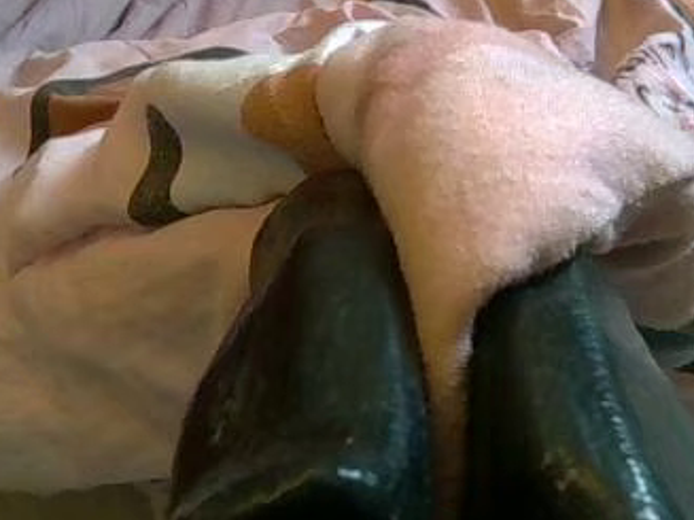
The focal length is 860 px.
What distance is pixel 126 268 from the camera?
131 millimetres

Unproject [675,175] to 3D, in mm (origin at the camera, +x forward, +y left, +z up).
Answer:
(79, -31, 8)

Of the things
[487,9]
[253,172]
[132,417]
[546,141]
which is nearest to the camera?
[546,141]

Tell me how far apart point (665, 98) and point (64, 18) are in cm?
37.1

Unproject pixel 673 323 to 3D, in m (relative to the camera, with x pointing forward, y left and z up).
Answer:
(0.101, -0.039, -0.008)

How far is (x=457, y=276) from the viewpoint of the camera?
0.062 metres

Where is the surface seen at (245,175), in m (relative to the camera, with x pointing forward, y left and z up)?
(0.110, 0.013, 0.011)

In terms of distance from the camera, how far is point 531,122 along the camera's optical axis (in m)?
0.073

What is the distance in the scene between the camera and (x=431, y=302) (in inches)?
2.46

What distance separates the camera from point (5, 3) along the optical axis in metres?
0.522

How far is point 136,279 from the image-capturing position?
12.9cm

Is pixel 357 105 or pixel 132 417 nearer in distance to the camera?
pixel 357 105

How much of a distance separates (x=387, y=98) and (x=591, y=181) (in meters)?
0.019

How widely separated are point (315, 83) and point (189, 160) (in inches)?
1.48

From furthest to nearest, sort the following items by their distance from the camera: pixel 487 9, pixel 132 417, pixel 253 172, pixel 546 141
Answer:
1. pixel 487 9
2. pixel 132 417
3. pixel 253 172
4. pixel 546 141

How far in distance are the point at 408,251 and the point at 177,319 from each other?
0.066 meters

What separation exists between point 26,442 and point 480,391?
5.42 inches

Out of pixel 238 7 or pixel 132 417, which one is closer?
pixel 132 417

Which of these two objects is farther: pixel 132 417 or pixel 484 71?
pixel 132 417

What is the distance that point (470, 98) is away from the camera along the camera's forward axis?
7.3cm

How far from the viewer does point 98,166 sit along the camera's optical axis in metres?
0.146

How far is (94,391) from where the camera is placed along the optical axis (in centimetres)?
15.3

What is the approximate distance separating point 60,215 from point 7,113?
308mm
